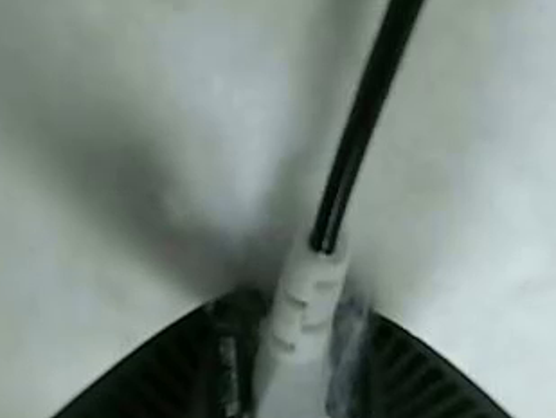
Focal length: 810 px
- What depth does the camera see the small white two-prong plug at (281, 413) at? Use a full sentence.
- Measured from the camera, the small white two-prong plug at (281, 413) is 4.5 inches away.
- Of the point at (520, 415) and the point at (267, 26), which lies nearer to the camera? Use a full sentence.
- In the depth comparison of the point at (520, 415) and the point at (267, 26), the closer one is the point at (267, 26).
- I'd like the distance from the camera to the point at (132, 294). Use a full sentence.
- The point at (132, 294) appears at a camera distance of 4.8 inches.
- If I'm looking through this camera, how far away is the point at (439, 343)? Tell me briefly.
- The camera depth at the point at (439, 343) is 4.6 inches.
- How far apart, point to point, are the small white two-prong plug at (281, 413) and the point at (132, 294)? Use a full sentence.
- distance from the small white two-prong plug at (281, 413) to the point at (132, 294) is roughly 1.1 inches
- please estimate depth for the point at (31, 325)
Use a full sentence.
- Measured from the camera, the point at (31, 325) is 5.2 inches away.
- Where along the depth axis is the point at (515, 209), counting from the camera? Use a full sentence.
- The range from the camera to the point at (515, 209) is 3.9 inches.
- Estimate the distance between the camera and the point at (384, 384). Use a full sentence.
- From the viewpoint of this photo, the point at (384, 384) is 4.2 inches away.
